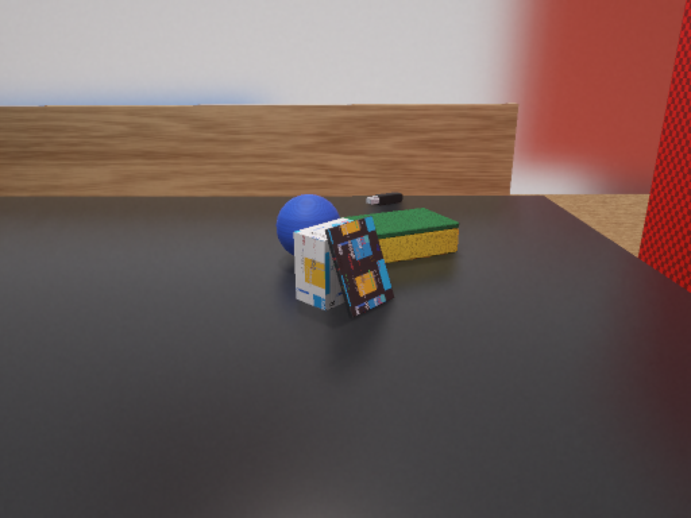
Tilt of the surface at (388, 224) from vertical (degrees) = 90
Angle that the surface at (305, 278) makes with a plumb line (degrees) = 0
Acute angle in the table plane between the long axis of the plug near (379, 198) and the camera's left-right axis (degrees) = 29
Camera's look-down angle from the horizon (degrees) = 19
